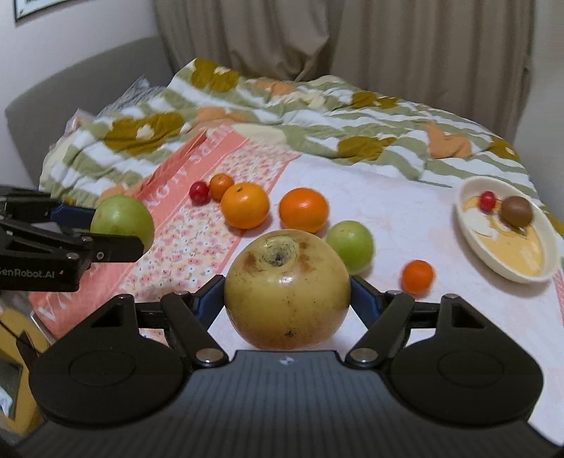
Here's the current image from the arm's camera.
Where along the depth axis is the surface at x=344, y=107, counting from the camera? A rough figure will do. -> 1.06 m
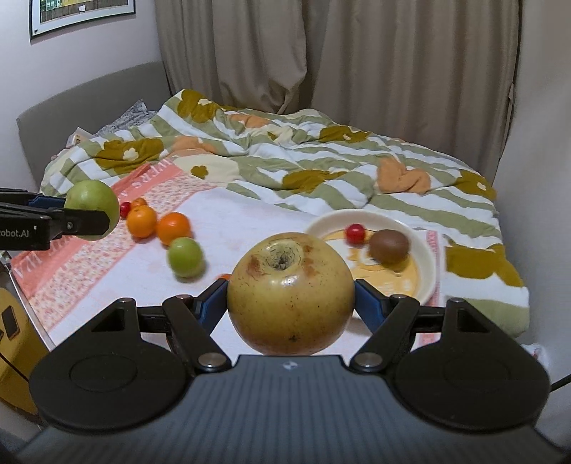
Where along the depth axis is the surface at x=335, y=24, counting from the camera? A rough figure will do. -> 1.07 m
